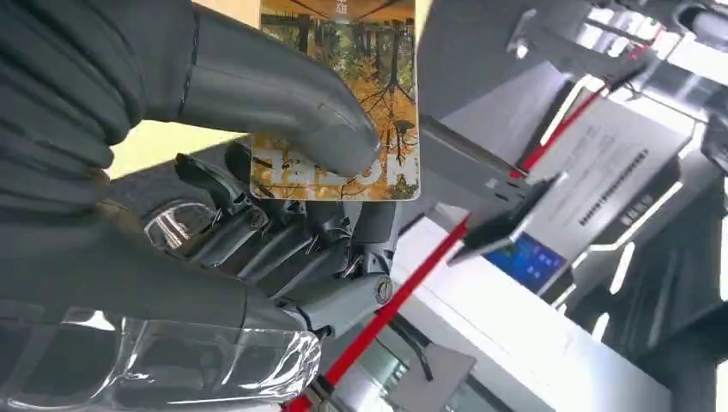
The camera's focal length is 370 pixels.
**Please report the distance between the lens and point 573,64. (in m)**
~2.88 meters

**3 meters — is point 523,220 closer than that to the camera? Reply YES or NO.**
YES

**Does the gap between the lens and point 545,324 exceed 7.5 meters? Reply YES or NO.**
NO

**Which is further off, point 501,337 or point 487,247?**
Point 501,337

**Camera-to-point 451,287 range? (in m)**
~3.24 meters

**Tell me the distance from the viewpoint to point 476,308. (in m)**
~3.12 meters

